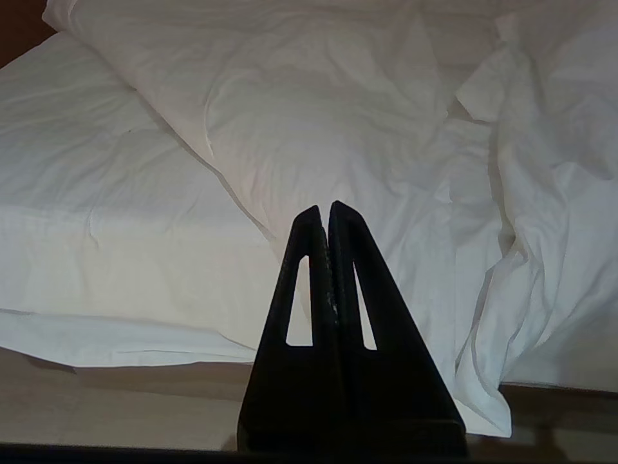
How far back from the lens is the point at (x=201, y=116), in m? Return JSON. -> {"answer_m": 0.469}
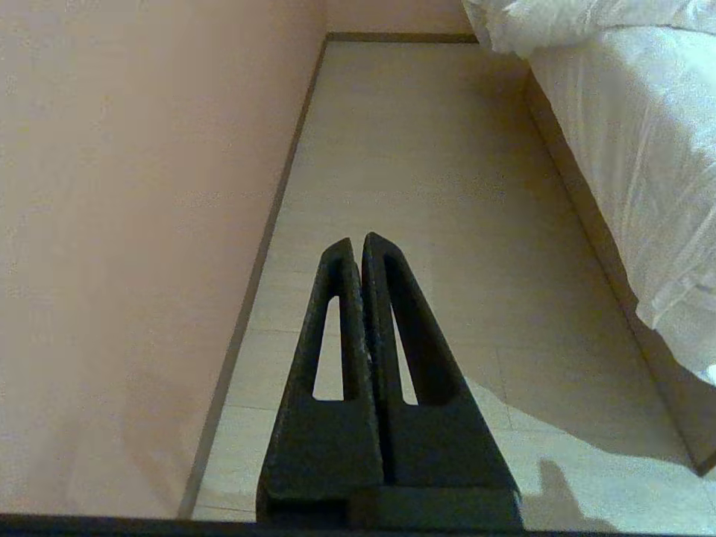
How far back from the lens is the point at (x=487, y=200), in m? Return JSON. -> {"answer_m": 1.442}
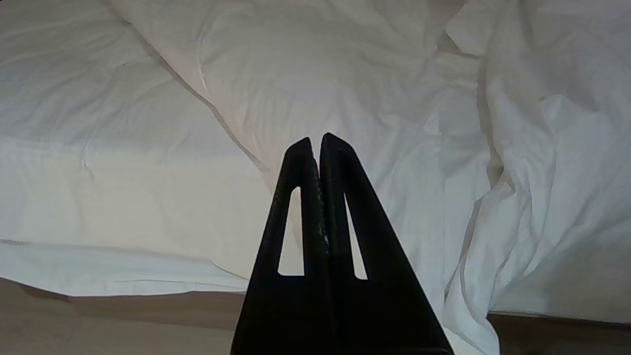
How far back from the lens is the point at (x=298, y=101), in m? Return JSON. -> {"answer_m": 0.411}
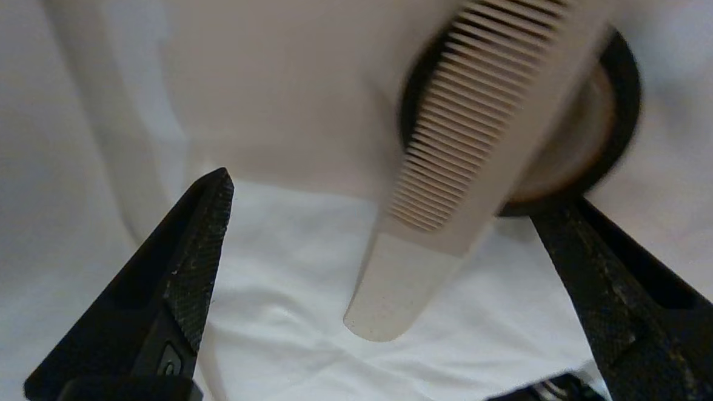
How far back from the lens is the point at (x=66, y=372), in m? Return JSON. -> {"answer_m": 0.061}
